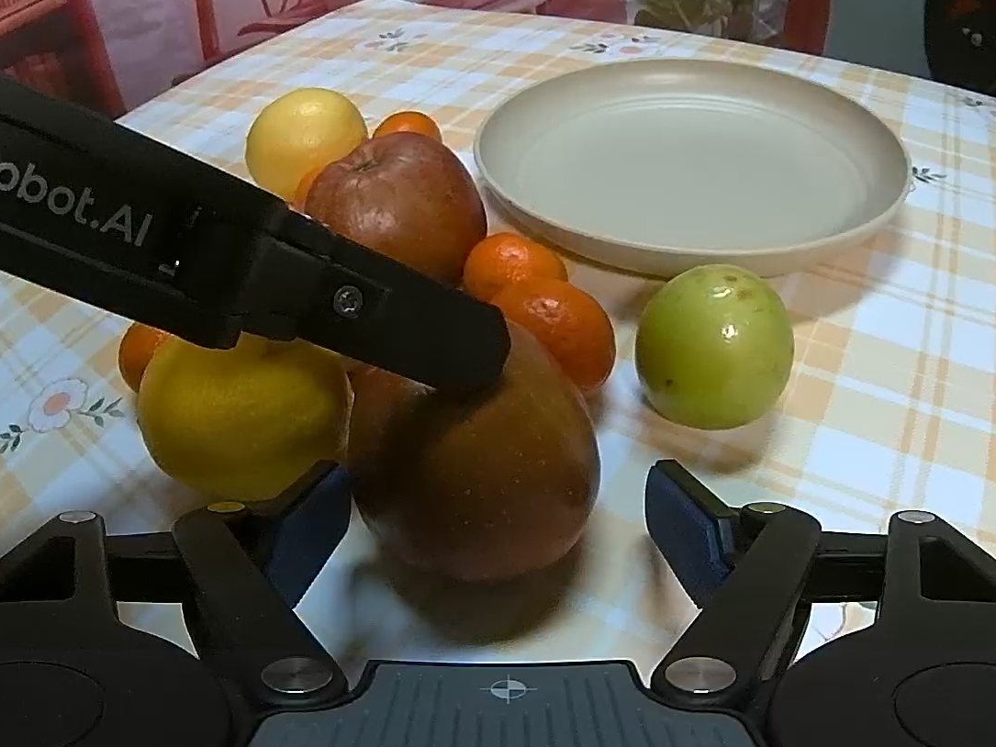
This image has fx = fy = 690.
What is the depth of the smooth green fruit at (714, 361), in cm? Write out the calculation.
Physical span ≈ 4.5 cm
Edge pixels: (714, 264), (714, 429)
Apparent span = 429 - 264 = 165 px
Distance from the camera = focal length * physical span / apparent span = 690 * 4.5 / 165 = 18.8 cm
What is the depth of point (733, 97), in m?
0.35
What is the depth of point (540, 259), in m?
0.22
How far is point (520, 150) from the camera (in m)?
0.32
